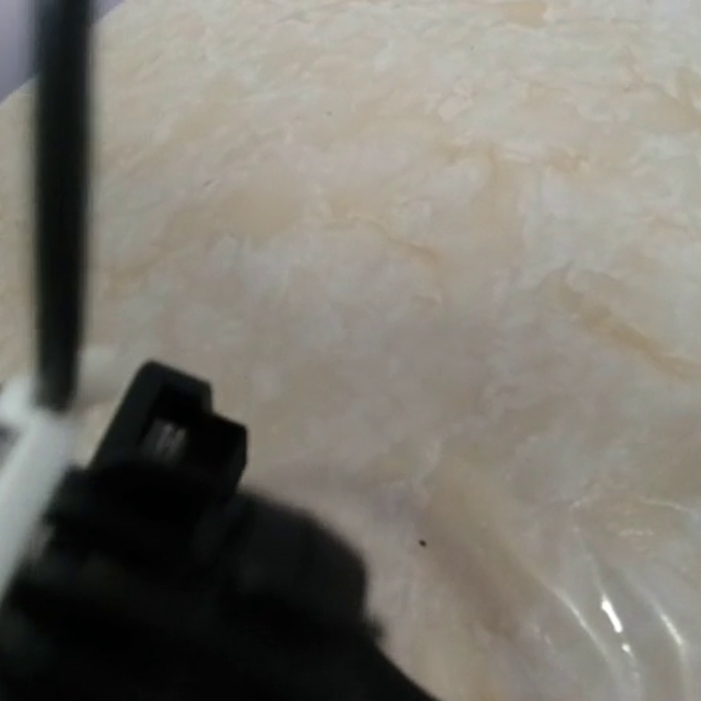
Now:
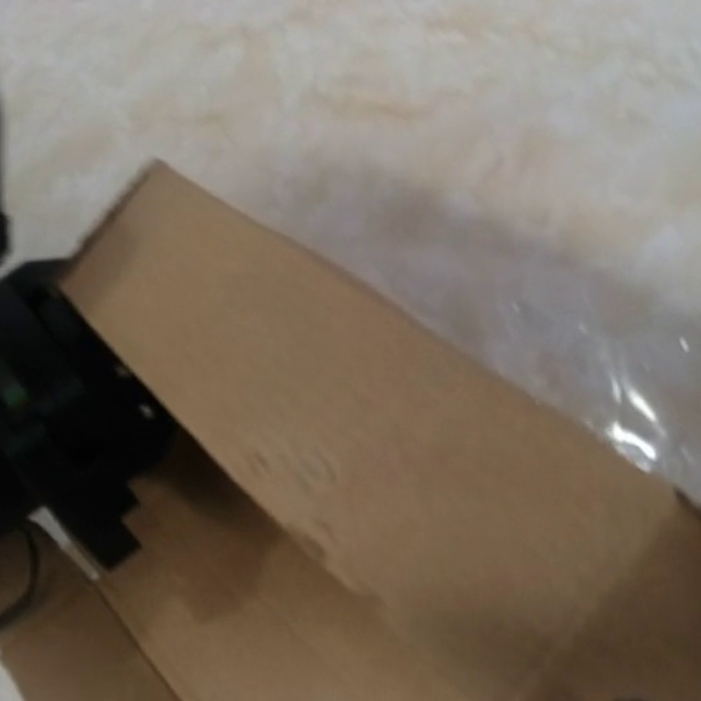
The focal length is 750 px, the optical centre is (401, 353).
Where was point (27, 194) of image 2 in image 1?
[182, 237]
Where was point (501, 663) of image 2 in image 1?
out of view
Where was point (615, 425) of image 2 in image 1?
out of view
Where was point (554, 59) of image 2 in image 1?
out of view
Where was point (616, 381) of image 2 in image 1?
out of view
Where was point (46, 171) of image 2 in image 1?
[212, 219]
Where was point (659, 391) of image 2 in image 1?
out of view
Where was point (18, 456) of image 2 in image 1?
out of view
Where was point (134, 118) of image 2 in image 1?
[333, 204]
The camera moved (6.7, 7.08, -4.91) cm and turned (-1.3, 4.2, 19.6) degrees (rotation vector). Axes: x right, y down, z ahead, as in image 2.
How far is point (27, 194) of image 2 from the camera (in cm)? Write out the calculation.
In image 1: (182, 237)
Lens distortion: too large to triangulate
Depth by eye ≈ 40.2 cm
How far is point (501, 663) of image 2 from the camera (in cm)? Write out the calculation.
In image 1: out of view, so can't triangulate
Depth by eye ≈ 10.9 cm
